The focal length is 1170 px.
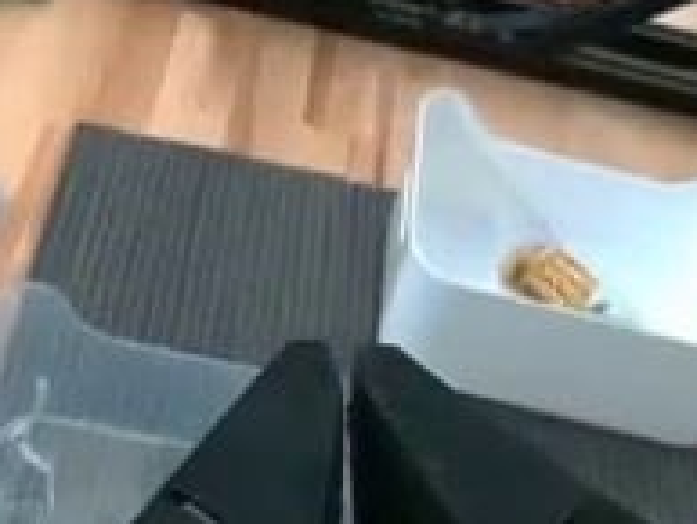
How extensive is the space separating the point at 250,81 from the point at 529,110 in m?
0.183

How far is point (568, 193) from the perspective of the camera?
0.653m

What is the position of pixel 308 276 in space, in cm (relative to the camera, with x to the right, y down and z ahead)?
(-2.3, 0.7, 61.5)

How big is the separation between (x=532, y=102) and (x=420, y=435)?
702mm

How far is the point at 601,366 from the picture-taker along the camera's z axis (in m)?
0.559

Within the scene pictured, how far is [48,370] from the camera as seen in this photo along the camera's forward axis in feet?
1.746

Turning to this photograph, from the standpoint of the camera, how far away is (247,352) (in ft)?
1.880

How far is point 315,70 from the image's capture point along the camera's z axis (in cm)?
72.9

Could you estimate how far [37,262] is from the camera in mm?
575

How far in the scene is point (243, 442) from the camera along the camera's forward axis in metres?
0.083

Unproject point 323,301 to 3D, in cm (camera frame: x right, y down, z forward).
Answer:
(-1.5, 2.0, 60.7)

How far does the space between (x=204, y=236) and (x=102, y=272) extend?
0.201 ft

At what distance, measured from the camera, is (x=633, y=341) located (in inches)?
21.39

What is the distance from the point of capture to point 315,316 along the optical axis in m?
0.600

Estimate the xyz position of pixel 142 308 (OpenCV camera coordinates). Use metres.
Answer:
(-0.103, 0.023, 0.574)

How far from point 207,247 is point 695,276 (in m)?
0.263

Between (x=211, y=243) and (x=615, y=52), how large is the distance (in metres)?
0.353

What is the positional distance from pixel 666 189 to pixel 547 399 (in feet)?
0.491
